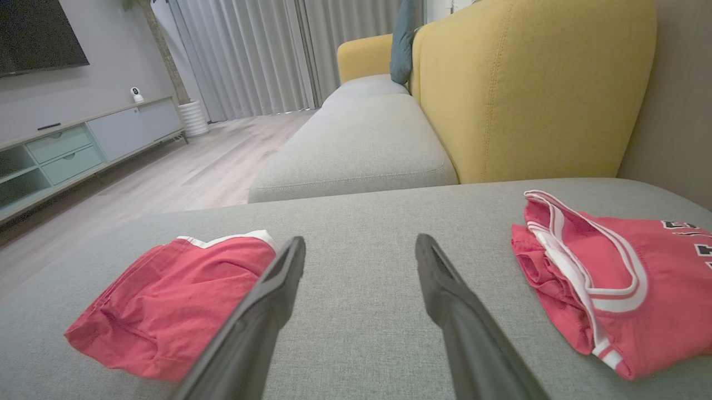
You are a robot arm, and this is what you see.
Looking at the yellow backrest at 528,88 and the point at 411,166, what sits nearer the lens is the yellow backrest at 528,88.
Depth-wise, the point at 68,204 exceeds the point at 128,225 by 1335 mm.
Of the low cabinet at 84,144 and the point at 371,360, the lower depth value goes to the point at 371,360.
The camera sees the point at 602,314 at a depth of 197 mm.
The point at 331,67 has a depth from the camera of 3453 mm.
